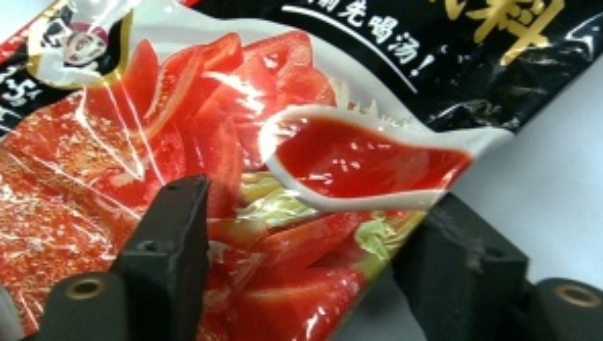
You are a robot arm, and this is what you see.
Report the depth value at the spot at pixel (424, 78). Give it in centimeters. 9 cm
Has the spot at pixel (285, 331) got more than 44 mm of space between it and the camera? Yep
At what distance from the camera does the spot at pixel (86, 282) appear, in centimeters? 6 cm
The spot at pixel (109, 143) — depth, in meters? 0.09 m
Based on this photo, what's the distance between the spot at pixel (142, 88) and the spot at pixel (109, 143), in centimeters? 2 cm
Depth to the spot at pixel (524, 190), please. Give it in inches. 5 in
